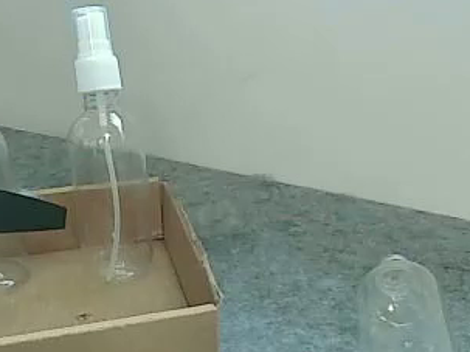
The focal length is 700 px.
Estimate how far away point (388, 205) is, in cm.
47.5
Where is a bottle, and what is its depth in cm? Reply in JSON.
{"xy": [115, 219], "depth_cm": 38.4}
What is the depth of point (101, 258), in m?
0.407
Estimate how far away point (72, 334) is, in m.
0.292
